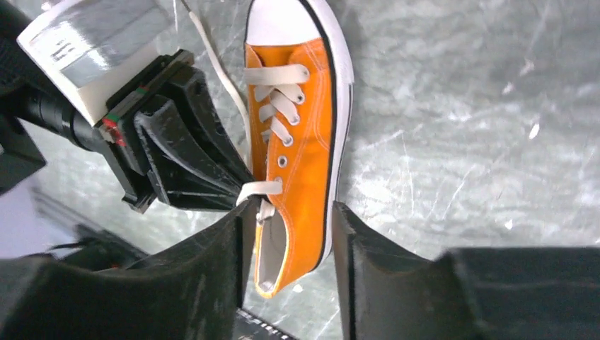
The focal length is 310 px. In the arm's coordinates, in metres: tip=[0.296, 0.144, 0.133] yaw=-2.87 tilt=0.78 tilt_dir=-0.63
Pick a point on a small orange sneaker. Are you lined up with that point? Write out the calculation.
Small orange sneaker: pixel (298, 63)
Where the gripper would land if lowered vertically: (378, 154)
Gap right in the picture ≈ -0.047 m
Gap up in the picture ≈ 0.070 m
Picture right, in the arm's axes = (cos(yaw), sin(yaw)) = (cos(-2.87), sin(-2.87)) = (-0.963, -0.268)
Picture up, in the arm's axes = (-sin(yaw), cos(yaw)) = (0.268, -0.963)
Move = gap right × picture right + gap up × picture up = -0.047 × (-0.963, -0.268) + 0.070 × (0.268, -0.963) = (0.064, -0.055) m
New position = tip + move = (0.296, 0.144) + (0.064, -0.055) = (0.360, 0.089) m
Distance to move = √(0.064² + (-0.055)²) = 0.084 m
Lined up (within 0.02 m)? 0.084 ≥ 0.02, so no
